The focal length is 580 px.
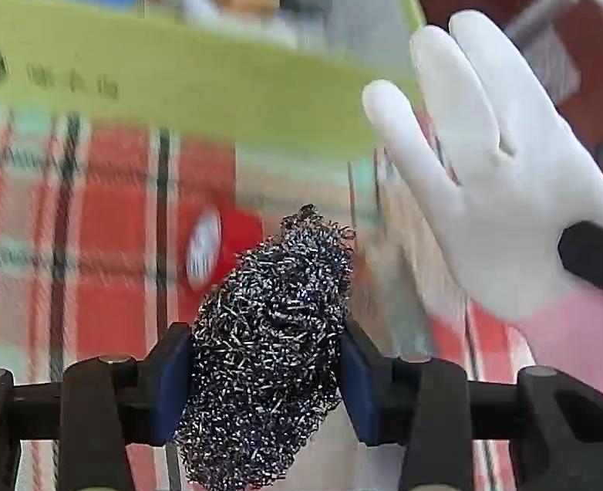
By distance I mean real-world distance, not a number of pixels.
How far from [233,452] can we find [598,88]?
46.3 cm

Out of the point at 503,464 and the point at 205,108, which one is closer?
the point at 205,108

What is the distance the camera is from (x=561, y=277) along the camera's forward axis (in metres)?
0.197

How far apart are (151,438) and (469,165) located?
0.147m

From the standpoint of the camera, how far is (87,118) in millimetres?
271

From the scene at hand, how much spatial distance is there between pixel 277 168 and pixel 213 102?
67 mm

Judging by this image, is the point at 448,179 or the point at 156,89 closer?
the point at 448,179

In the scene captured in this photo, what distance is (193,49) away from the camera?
0.230m

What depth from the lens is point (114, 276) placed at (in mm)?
254

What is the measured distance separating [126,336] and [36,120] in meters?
0.115

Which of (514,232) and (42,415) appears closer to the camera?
(42,415)

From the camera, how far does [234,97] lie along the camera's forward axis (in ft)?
0.881

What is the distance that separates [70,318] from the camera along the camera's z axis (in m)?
0.236

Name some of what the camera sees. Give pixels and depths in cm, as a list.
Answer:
- red lid [219,243]: 27.6 cm
- glove [496,175]: 19.5 cm
- steel wool scourer [270,367]: 12.4 cm
- green box [149,59]: 23.2 cm

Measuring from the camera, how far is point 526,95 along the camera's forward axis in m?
0.192

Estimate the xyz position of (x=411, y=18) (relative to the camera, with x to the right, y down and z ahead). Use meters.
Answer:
(0.064, -0.127, 0.304)

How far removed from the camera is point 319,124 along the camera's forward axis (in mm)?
300

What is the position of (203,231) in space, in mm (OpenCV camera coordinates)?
(-47, -6, 274)
